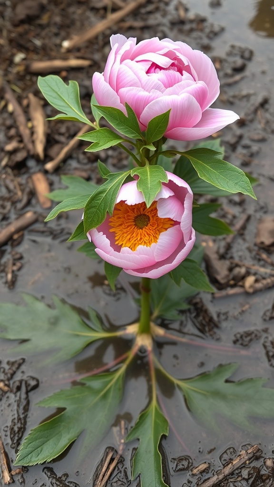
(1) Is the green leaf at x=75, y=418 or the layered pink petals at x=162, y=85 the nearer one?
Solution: The layered pink petals
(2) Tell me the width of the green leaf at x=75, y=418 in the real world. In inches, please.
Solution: 2.2 inches
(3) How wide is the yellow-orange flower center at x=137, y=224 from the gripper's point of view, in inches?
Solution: 1.9 inches
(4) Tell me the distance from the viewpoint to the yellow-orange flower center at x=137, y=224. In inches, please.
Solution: 19.9 inches
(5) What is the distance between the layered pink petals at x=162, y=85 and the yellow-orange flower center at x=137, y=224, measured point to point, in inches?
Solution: 4.2 inches
